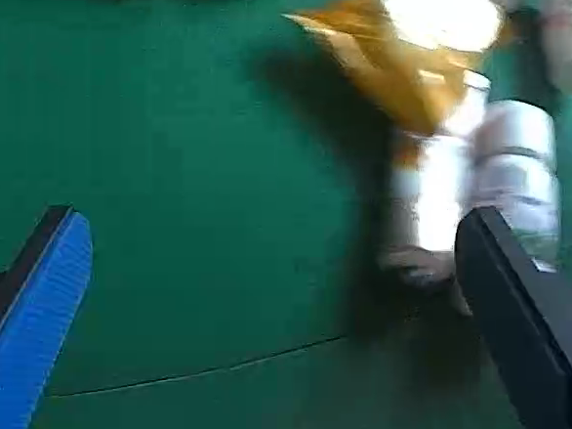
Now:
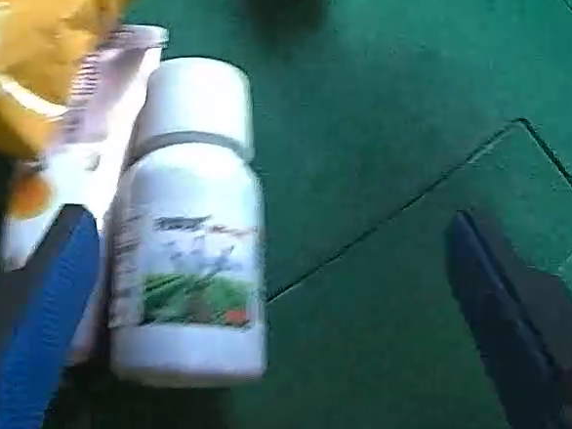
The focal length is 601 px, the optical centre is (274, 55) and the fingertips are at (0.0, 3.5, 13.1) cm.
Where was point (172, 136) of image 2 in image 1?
[522, 149]
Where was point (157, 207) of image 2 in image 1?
[517, 189]
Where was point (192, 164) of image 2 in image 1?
[533, 170]
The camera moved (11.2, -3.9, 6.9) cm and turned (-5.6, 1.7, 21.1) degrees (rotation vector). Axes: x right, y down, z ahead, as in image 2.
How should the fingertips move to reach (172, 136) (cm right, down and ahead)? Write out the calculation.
Same point in image 1: (522, 149)
Lens distortion: too large to triangulate
Depth by eye ≈ 14.0 cm
Right of the camera = (x - centre x) · depth / focal length = (172 - 274) · 14.0 / 601 = -2.4 cm
Down from the camera = (y - centre y) · depth / focal length = (136 - 55) · 14.0 / 601 = 1.9 cm
From the fingertips = (right, down, depth) - fingertips = (-2.4, 1.9, 14.0) - (0.0, 3.5, 13.1) = (-2.4, -1.6, 0.9) cm
Would closing now pinch that exact spot? maybe
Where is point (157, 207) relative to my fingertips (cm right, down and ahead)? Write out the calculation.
Same point in image 1: (517, 189)
Lens distortion: too large to triangulate
Depth by eye ≈ 12.8 cm
Right of the camera ≈ -2.6 cm
Down from the camera ≈ 3.4 cm
From the fingertips = (right, down, depth) - fingertips = (-2.6, 3.4, 12.8) - (0.0, 3.5, 13.1) = (-2.6, -0.1, -0.3) cm
Would closing now pinch that exact spot? maybe
